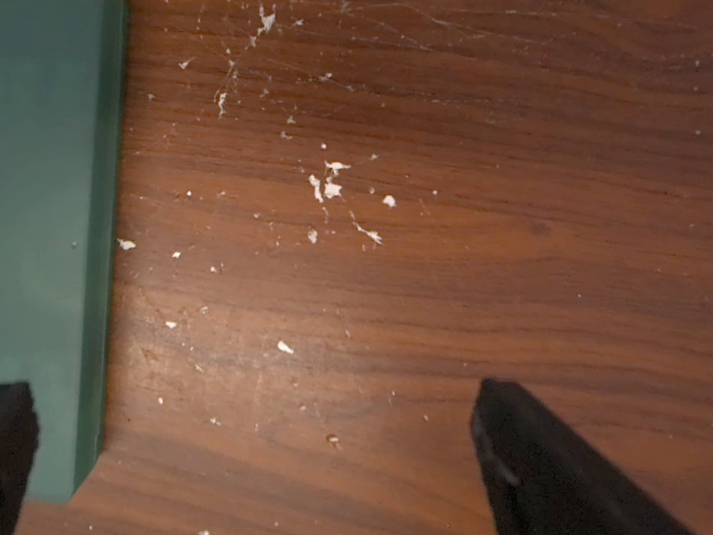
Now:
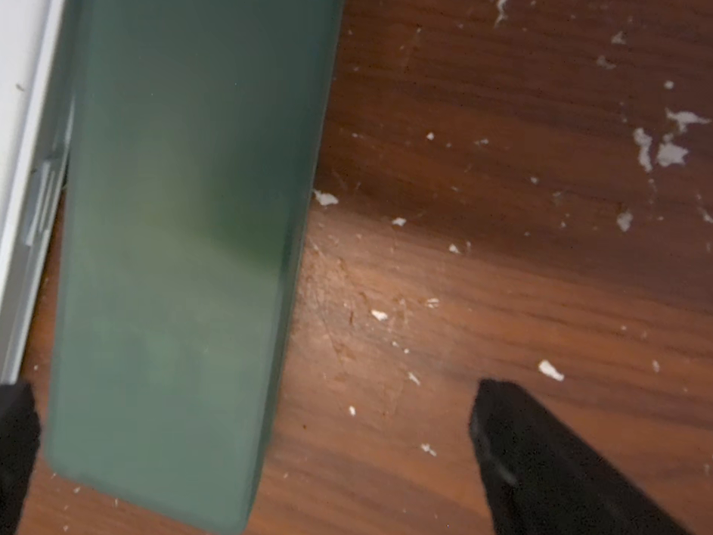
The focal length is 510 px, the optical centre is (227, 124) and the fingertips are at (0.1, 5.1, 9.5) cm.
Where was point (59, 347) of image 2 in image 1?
out of view
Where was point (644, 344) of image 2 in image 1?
[339, 319]
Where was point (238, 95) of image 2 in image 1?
[46, 181]
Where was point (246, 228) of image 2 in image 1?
[62, 271]
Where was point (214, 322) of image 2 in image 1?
[44, 341]
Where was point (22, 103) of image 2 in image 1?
out of view
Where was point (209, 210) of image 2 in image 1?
[34, 261]
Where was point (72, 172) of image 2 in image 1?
out of view
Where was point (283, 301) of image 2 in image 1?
[92, 319]
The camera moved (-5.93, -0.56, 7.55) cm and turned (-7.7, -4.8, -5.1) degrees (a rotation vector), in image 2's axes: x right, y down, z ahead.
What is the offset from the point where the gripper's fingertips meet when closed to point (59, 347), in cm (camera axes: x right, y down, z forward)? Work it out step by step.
In image 1: out of view, so can't triangulate
Depth by eye ≈ 15.6 cm
Right of the camera ≈ -5.2 cm
Down from the camera ≈ 6.4 cm
Offset = (right, down, depth) − fingertips = (-5.2, 6.4, 15.6) − (0.1, 5.1, 9.5) = (-5.3, 1.3, 6.1) cm
Between the fingers? no
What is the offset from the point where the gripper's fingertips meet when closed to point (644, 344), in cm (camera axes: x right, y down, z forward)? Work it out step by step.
In image 1: (339, 319)
Lens distortion: small
With the camera's turn undone = (339, 319) rotated by (7.7, 4.8, 5.1) degrees = (364, 258)
Disparity in x = 364 − 644 = -280 px
Pixels from centre = 364 − 227 = 137 px
Depth = (focal length × move right − pixels from centre × move ahead) / disparity = (510 × (-5.93) − 137 × 7.55) / (-280) = (-3024.3 − 1034.35) / (-280) = -4058.65 / (-280) = 14.5 cm
Right of the camera ≈ 11.9 cm
Down from the camera ≈ 5.9 cm
Offset = (right, down, depth) − fingertips = (11.9, 5.9, 14.5) − (0.1, 5.1, 9.5) = (11.8, 0.8, 5.0) cm
Between the fingers? no
